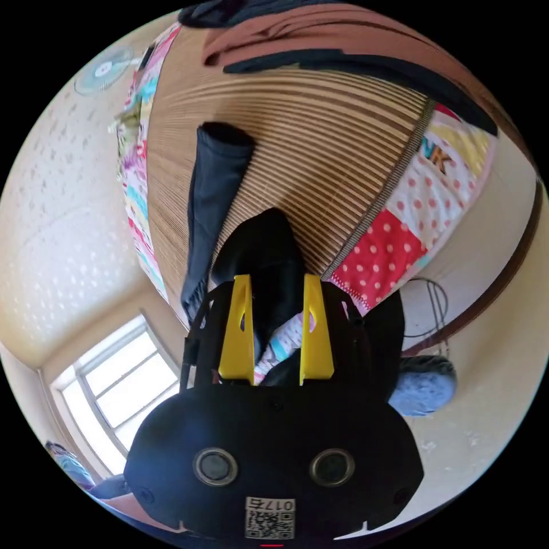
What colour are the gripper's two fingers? The gripper's two fingers are yellow.
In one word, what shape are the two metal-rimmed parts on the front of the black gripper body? Round
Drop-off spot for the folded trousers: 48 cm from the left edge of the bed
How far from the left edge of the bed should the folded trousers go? The folded trousers should go 48 cm from the left edge of the bed.
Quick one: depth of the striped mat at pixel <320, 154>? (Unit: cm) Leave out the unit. 12.1
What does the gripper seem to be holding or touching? Some black fabric
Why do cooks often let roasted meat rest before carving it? Resting helps the meat keep its juices when it is cut.
